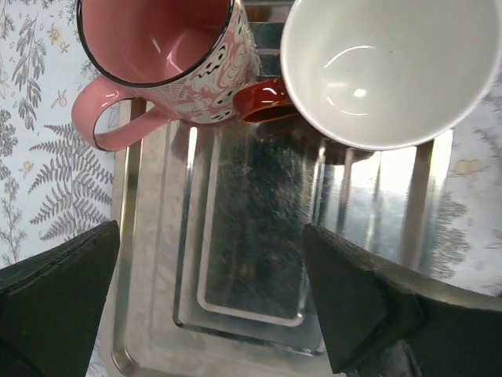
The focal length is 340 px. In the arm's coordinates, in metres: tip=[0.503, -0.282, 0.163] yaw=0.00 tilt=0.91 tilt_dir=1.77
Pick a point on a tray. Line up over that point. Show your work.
Tray: pixel (257, 236)
Where the gripper would land: (251, 216)
Gap right in the image ~ 0.005 m
Gap up in the image ~ -0.016 m
Image right, in the arm's axes = (cos(yaw), sin(yaw)) = (cos(0.00), sin(0.00)) = (1.000, 0.000)
Image up, in the arm's axes = (-sin(yaw), cos(yaw)) = (0.000, 1.000)
Move = gap right * image right + gap up * image up = 0.005 * (1.000, 0.000) + (-0.016) * (0.000, 1.000) = (0.005, -0.016) m
Target = tip + move = (0.503, -0.282) + (0.005, -0.016) = (0.508, -0.298) m
Length of the move = sqrt(0.005**2 + (-0.016)**2) = 0.017 m
Lined up before moving (within 0.02 m)? 0.017 < 0.02, so yes
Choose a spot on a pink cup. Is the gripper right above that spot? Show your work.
Pink cup: pixel (163, 39)
Where the gripper would land: (251, 216)
Gap right in the image ~ -0.064 m
Gap up in the image ~ 0.138 m
Image right, in the arm's axes = (cos(yaw), sin(yaw)) = (cos(0.00), sin(0.00)) = (1.000, 0.000)
Image up, in the arm's axes = (-sin(yaw), cos(yaw)) = (0.000, 1.000)
Move = gap right * image right + gap up * image up = -0.064 * (1.000, 0.000) + 0.138 * (0.000, 1.000) = (-0.064, 0.138) m
Target = tip + move = (0.503, -0.282) + (-0.064, 0.138) = (0.439, -0.144) m
Length of the move = sqrt((-0.064)**2 + 0.138**2) = 0.152 m
Lined up (within 0.02 m)? 0.152 >= 0.02, so no
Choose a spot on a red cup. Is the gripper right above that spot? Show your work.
Red cup: pixel (391, 63)
Where the gripper would land: (251, 216)
Gap right in the image ~ 0.102 m
Gap up in the image ~ 0.113 m
Image right, in the arm's axes = (cos(yaw), sin(yaw)) = (cos(0.00), sin(0.00)) = (1.000, 0.000)
Image up, in the arm's axes = (-sin(yaw), cos(yaw)) = (0.000, 1.000)
Move = gap right * image right + gap up * image up = 0.102 * (1.000, 0.000) + 0.113 * (0.000, 1.000) = (0.102, 0.113) m
Target = tip + move = (0.503, -0.282) + (0.102, 0.113) = (0.605, -0.169) m
Length of the move = sqrt(0.102**2 + 0.113**2) = 0.152 m
Lined up (within 0.02 m)? 0.152 >= 0.02, so no
